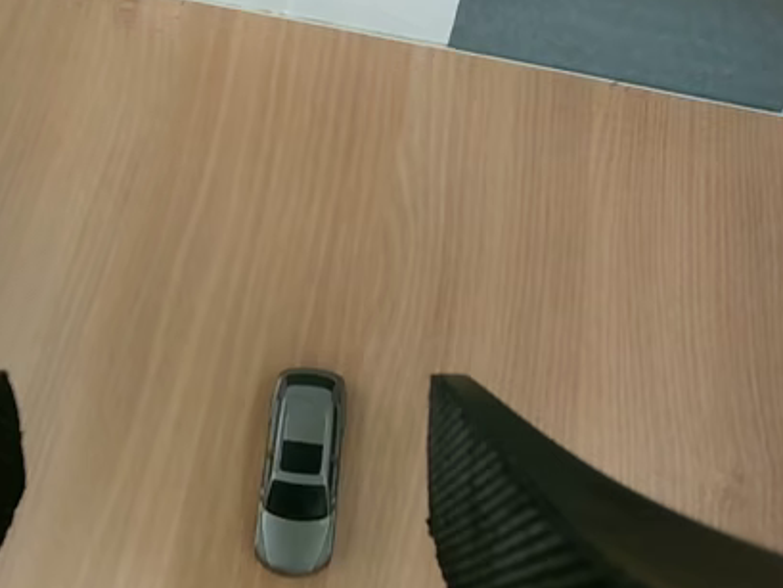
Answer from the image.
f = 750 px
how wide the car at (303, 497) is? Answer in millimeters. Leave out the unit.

25

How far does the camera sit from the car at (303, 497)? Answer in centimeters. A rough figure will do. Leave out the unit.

24

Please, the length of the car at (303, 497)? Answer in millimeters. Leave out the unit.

66

